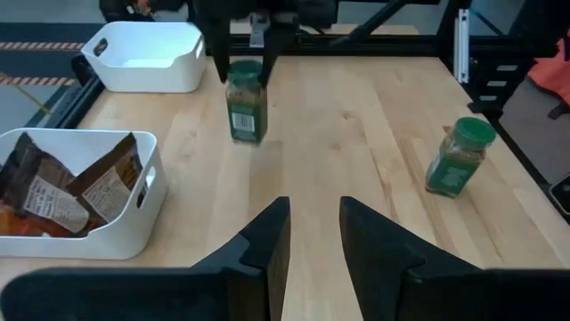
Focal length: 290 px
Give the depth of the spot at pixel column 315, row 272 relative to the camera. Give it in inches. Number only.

12.8

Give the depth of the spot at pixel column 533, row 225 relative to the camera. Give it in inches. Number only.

14.7

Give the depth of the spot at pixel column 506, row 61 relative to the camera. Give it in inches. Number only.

26.8

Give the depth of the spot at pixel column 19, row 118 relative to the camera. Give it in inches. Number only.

72.3

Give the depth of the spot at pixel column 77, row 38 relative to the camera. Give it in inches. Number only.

100.2

